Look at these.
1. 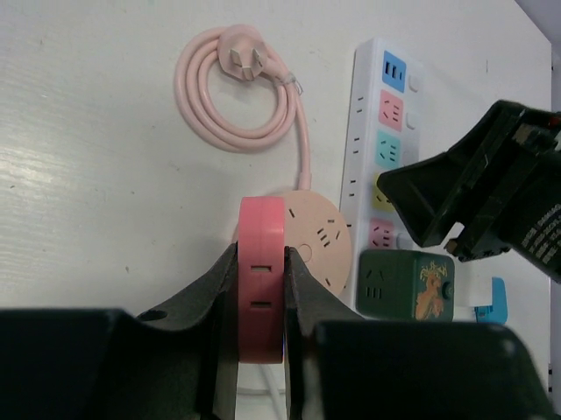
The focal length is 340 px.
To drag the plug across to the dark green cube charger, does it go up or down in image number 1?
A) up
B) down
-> B)
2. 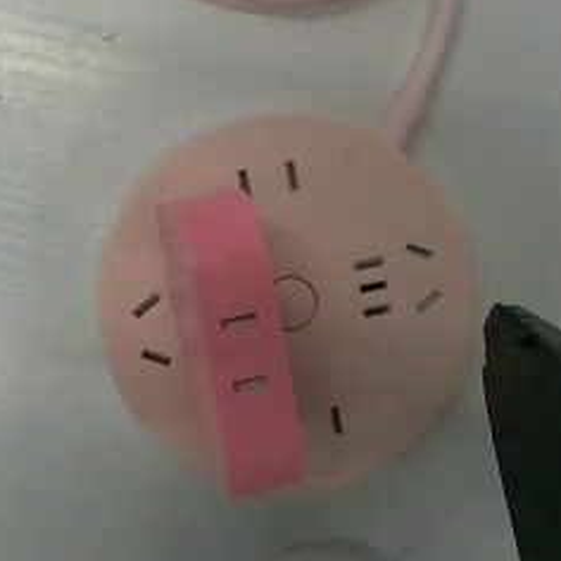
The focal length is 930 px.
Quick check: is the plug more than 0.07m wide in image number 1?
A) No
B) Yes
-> A)
